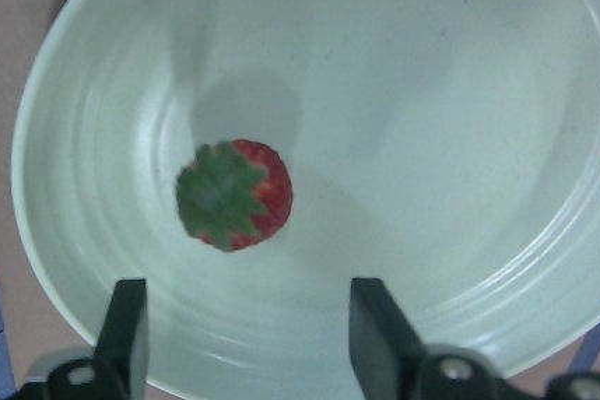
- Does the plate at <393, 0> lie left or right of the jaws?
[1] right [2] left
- [1] right
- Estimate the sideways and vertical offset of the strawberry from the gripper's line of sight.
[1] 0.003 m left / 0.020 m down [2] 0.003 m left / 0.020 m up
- [2] 0.003 m left / 0.020 m up
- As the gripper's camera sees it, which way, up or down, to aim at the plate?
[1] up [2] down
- [1] up
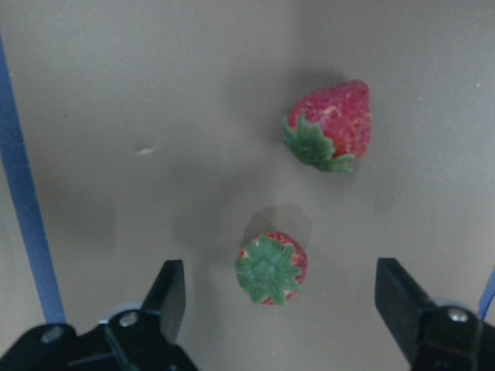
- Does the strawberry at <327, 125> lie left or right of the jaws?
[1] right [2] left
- [1] right
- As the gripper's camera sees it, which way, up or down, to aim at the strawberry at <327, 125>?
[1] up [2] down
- [1] up
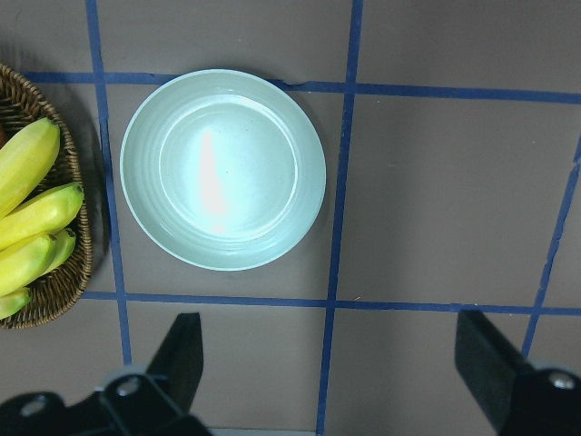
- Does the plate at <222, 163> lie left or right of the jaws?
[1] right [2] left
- [2] left
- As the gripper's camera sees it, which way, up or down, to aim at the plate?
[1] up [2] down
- [1] up
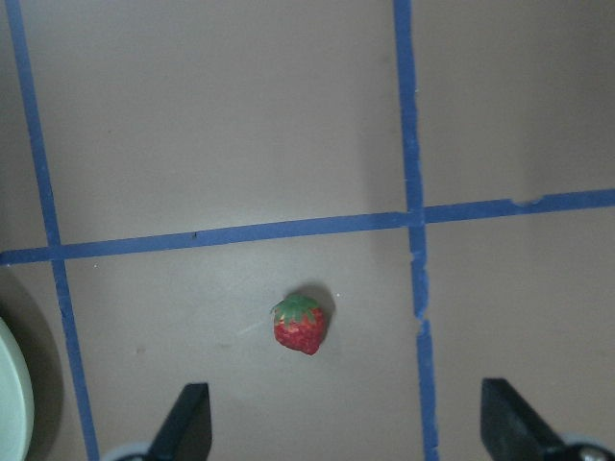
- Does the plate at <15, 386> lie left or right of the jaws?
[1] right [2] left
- [2] left
